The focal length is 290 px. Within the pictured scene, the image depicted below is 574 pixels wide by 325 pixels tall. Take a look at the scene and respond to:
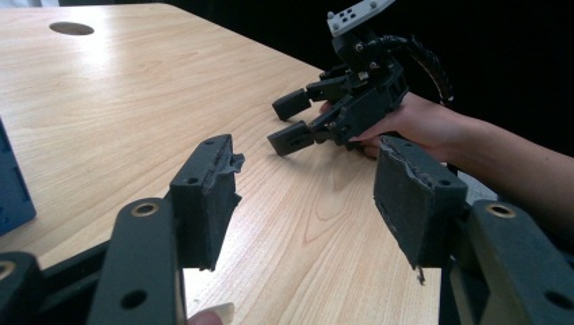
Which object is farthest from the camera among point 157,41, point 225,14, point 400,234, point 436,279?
point 225,14

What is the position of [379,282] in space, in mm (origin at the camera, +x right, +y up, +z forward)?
(66, -85, 209)

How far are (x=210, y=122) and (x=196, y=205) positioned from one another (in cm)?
24.4

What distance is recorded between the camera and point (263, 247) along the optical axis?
0.206 meters

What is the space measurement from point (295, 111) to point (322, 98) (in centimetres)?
3.8

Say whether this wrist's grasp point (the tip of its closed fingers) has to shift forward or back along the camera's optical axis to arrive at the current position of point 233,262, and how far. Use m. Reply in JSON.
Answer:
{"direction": "forward", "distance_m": 0.084}

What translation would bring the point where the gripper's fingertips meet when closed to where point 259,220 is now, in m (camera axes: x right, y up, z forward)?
(-0.026, -0.049, 0.118)

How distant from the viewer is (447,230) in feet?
0.258

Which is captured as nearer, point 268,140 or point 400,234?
point 400,234

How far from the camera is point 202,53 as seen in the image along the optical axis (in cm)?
44.6

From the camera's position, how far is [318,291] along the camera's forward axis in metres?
0.191

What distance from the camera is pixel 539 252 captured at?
0.193 feet

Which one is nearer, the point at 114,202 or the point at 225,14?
the point at 114,202

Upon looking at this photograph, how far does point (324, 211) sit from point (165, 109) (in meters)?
0.195

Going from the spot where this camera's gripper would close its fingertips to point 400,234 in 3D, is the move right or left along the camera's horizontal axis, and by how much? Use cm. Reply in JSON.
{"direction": "right", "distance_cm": 3.1}

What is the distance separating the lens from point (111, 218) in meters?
0.192

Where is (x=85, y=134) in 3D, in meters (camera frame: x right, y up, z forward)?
(-0.169, 0.024, 0.246)

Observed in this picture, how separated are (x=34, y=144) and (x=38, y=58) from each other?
15.6 centimetres

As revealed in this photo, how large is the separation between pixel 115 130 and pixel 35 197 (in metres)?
0.087

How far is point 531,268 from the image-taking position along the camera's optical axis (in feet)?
0.181

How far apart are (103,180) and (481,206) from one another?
231mm

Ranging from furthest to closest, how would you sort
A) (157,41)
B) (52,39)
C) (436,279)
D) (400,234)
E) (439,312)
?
(157,41) > (52,39) > (436,279) > (439,312) > (400,234)

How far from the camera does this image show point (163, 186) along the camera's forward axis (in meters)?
0.225

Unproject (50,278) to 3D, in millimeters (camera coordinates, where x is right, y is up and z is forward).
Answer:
(-50, -25, 62)

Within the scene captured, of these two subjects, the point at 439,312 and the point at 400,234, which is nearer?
the point at 400,234

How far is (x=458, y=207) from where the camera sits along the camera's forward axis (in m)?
0.077

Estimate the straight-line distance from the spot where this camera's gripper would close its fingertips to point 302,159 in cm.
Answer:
19.4
